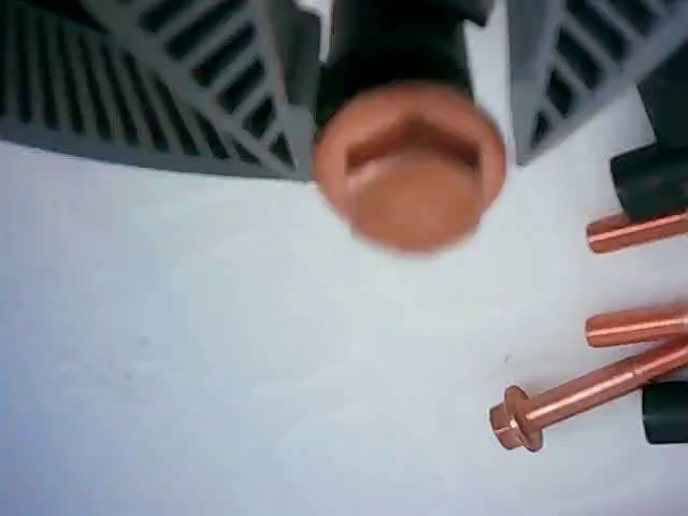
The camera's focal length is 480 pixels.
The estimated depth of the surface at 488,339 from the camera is 28.2 cm.
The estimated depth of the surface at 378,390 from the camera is 27.0 cm.
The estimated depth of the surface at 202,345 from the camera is 27.0 cm.
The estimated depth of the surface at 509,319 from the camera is 28.1 cm.
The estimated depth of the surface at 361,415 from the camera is 26.0 cm.
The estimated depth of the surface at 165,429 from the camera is 24.3 cm.
